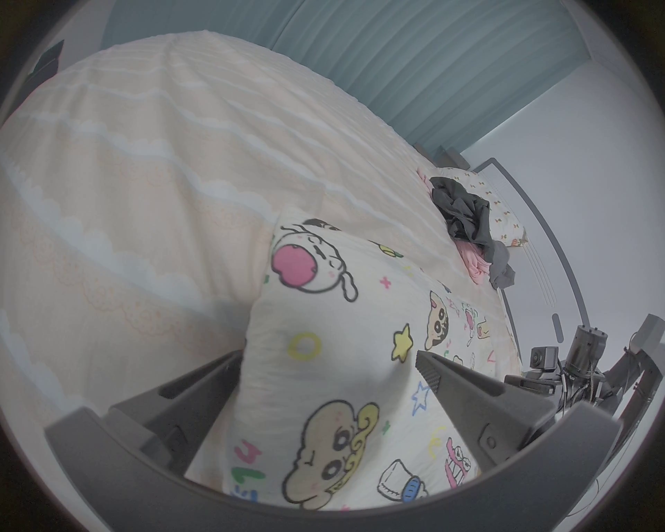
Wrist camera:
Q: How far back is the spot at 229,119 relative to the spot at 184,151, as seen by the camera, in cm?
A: Looks like 4.1 cm.
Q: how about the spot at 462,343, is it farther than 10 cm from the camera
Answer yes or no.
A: yes
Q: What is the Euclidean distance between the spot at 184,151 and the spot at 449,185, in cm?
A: Roughly 73.5 cm.
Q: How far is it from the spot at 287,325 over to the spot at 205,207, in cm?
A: The distance is about 9.0 cm.
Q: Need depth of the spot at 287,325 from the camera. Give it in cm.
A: Maybe 6.8 cm.
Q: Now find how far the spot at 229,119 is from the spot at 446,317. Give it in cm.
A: Estimated: 28.3 cm.
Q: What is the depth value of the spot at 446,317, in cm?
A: I'd estimate 13.3 cm.
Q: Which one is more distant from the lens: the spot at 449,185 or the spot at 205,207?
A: The spot at 449,185 is further.
